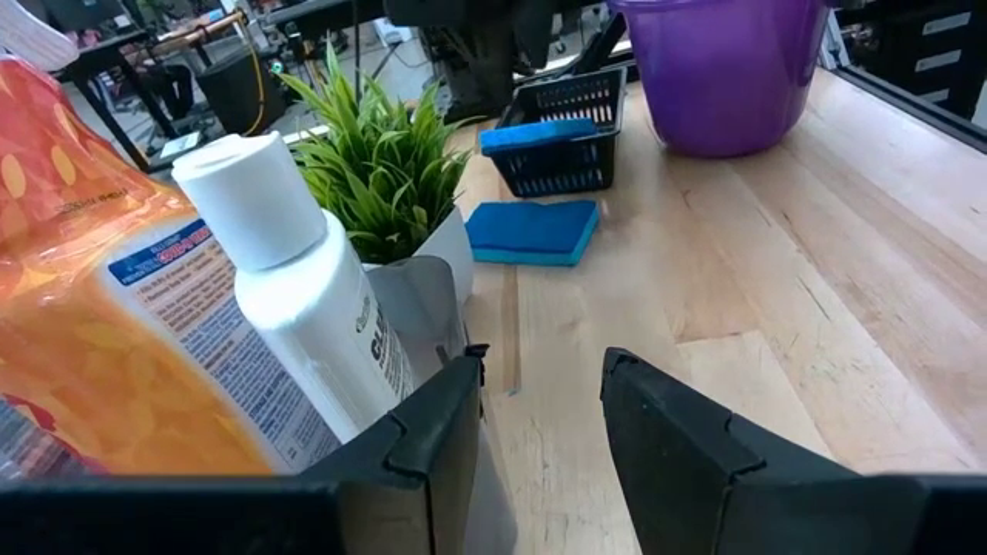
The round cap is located 8.2cm from the end effector's fingertips.
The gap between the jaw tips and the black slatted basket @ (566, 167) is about 31.6cm.
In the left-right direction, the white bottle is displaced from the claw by 5.6cm to the left.
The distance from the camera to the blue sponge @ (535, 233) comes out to 36.9cm.
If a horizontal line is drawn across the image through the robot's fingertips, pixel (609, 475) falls below it.
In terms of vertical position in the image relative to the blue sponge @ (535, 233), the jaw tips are further down.
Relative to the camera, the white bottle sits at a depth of 11.9cm.
